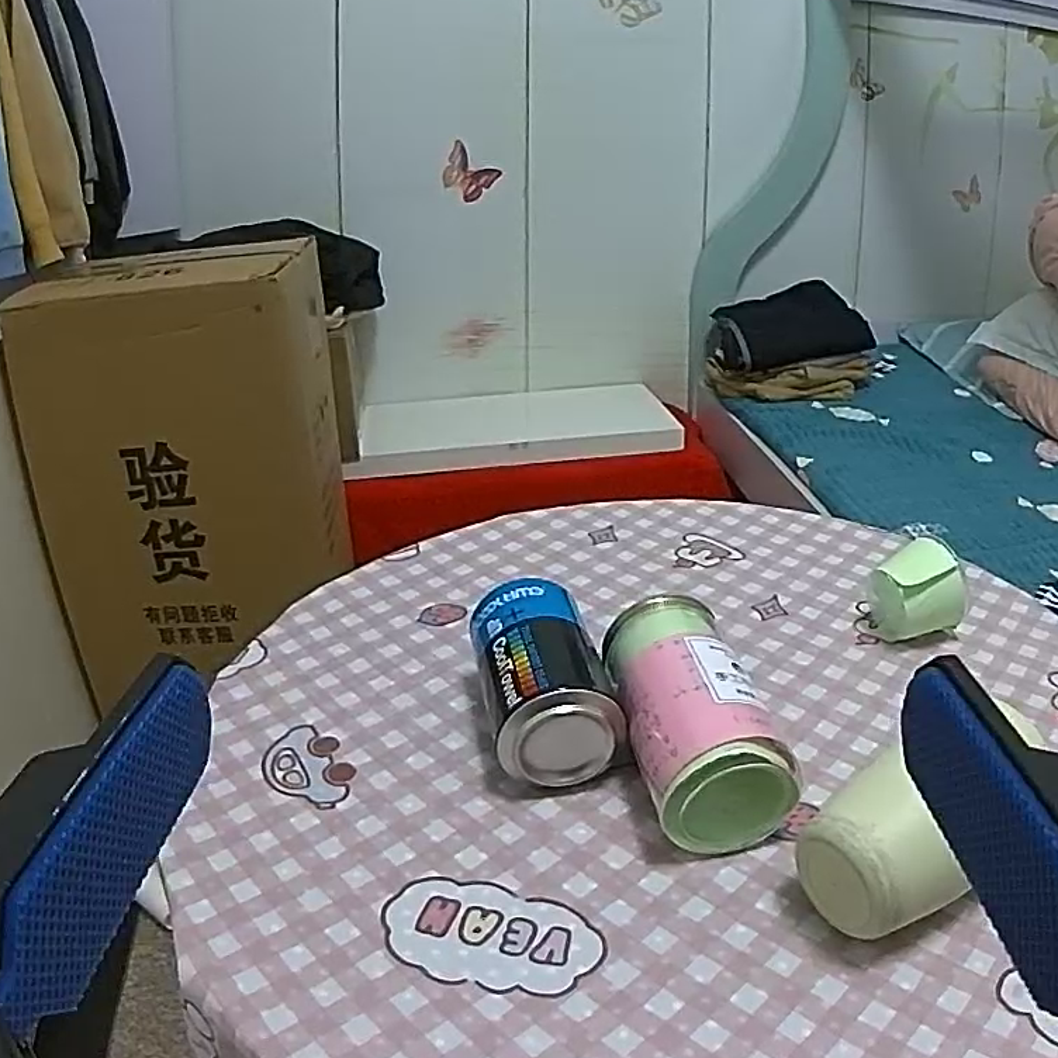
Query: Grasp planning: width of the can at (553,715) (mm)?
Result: 61 mm
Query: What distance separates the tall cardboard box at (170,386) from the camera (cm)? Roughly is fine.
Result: 111 cm
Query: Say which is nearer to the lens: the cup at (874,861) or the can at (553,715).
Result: the cup
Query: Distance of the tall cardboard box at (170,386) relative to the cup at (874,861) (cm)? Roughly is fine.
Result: 107 cm
